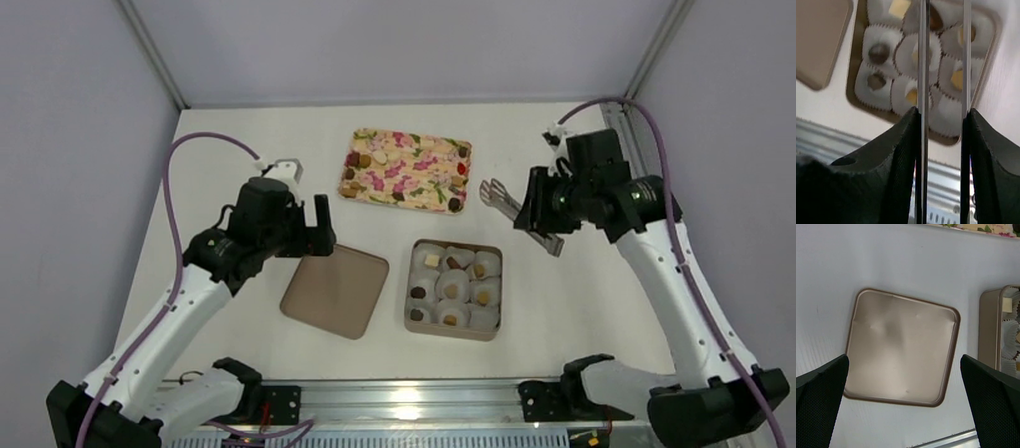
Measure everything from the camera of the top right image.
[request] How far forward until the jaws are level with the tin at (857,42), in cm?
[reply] About 19.8cm.
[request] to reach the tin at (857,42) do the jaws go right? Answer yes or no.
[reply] No.
